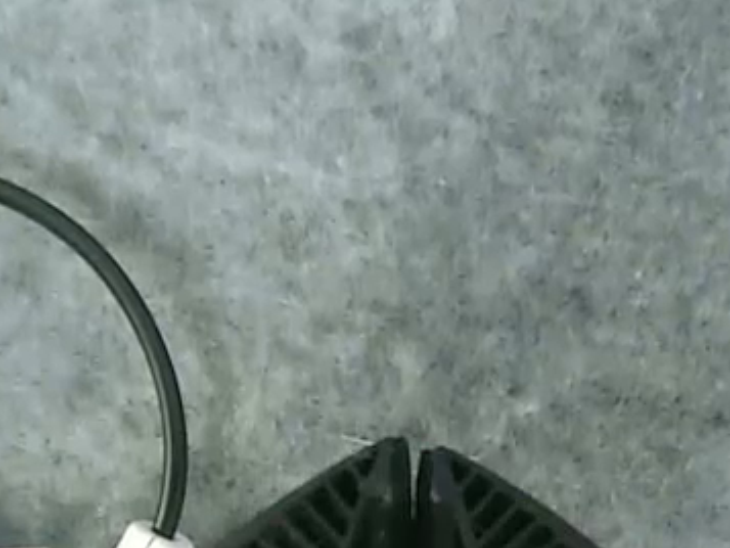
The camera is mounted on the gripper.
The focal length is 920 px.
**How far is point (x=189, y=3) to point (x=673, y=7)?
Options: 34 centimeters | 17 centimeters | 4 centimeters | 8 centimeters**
8 centimeters

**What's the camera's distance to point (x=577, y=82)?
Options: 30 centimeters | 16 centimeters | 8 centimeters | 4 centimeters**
16 centimeters

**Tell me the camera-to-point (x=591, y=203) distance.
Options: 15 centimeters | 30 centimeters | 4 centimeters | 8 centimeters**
15 centimeters

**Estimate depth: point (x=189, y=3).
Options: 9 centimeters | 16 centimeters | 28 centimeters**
16 centimeters

